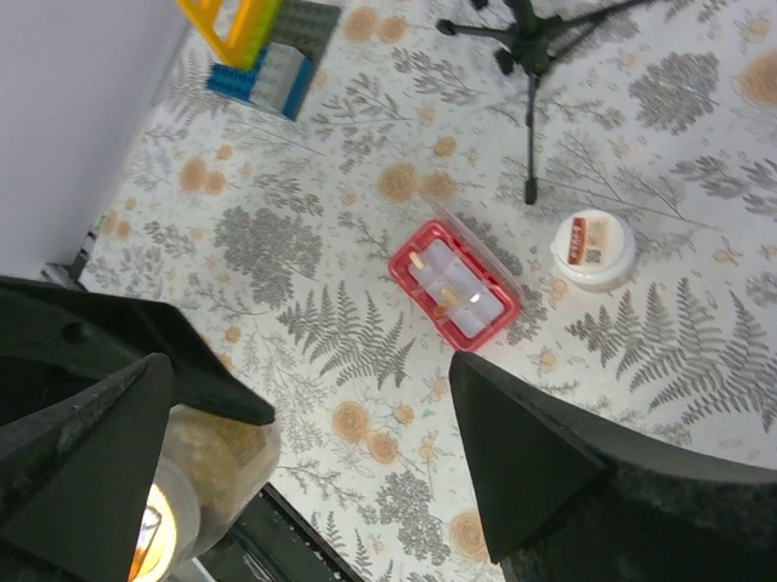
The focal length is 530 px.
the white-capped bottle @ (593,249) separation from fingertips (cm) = 25.0
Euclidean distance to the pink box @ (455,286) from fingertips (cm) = 34.3
